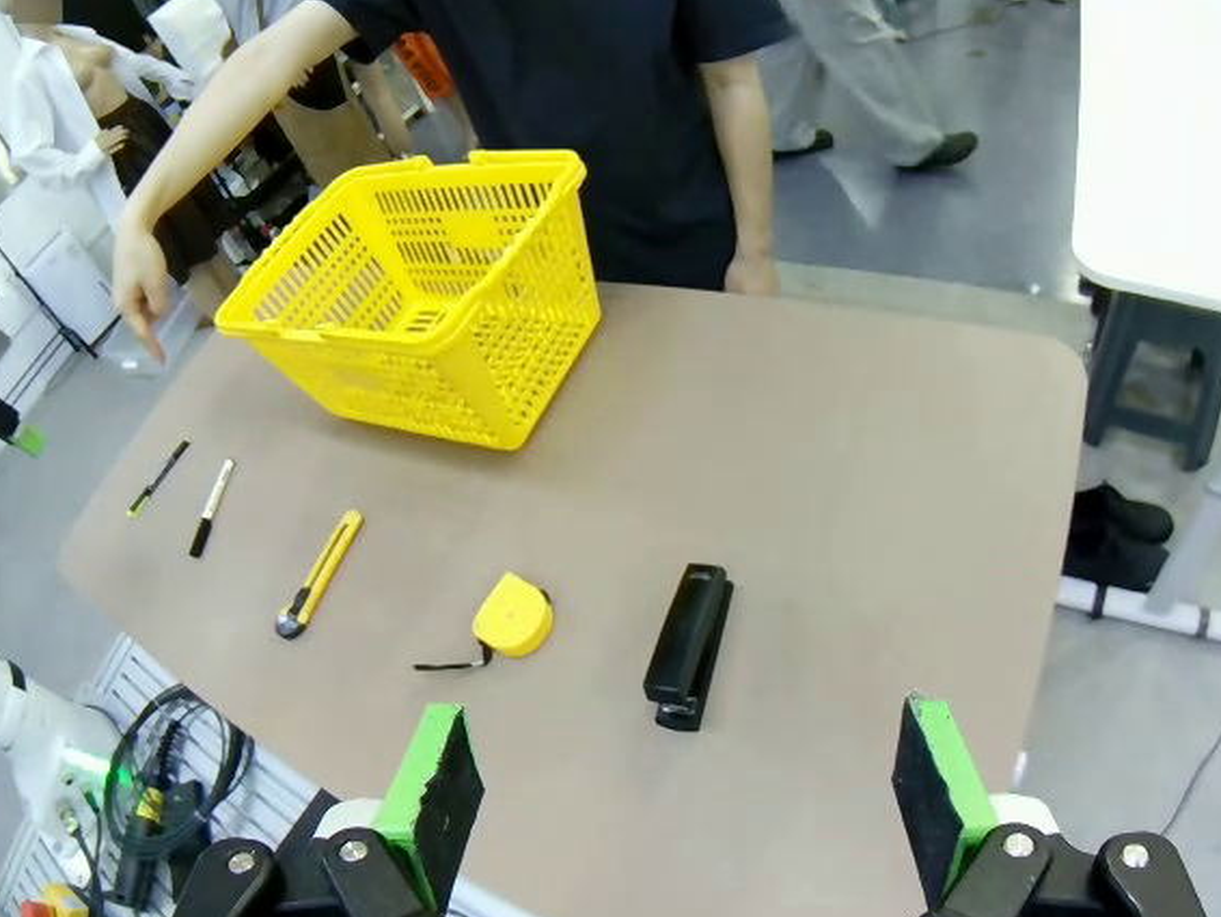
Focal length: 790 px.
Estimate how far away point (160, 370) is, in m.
2.870
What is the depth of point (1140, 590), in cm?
135.0
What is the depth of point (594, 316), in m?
0.785
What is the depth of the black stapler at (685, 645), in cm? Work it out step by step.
Physical size: about 11.9 cm
Edge pixels: (666, 728), (705, 566)
Size in the image = sqrt((705 - 666)^2 + (728 - 566)^2) = 167 px
Distance = focal length * physical size / size in the image = 790 * 11.9 / 167 = 56.3 cm
